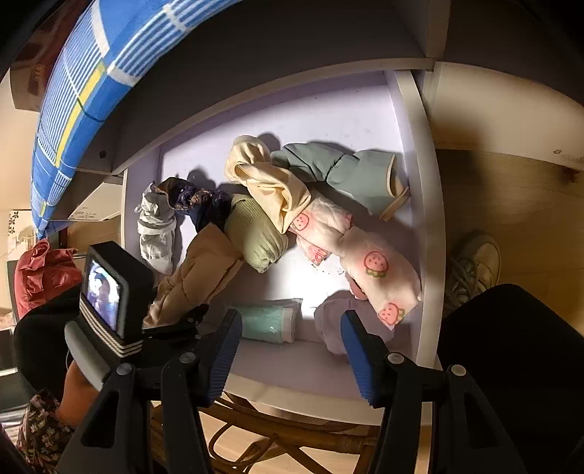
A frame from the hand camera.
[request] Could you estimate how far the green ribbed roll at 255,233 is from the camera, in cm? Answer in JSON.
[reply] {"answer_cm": 24}
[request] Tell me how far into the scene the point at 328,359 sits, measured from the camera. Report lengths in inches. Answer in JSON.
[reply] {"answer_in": 8}
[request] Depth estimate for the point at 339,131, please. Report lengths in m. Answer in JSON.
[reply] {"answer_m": 0.22}
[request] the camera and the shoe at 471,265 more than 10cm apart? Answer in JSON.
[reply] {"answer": true}
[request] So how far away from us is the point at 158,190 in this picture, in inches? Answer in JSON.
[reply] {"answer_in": 11}
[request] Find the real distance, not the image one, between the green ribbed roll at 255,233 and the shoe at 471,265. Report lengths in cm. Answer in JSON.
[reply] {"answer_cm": 30}
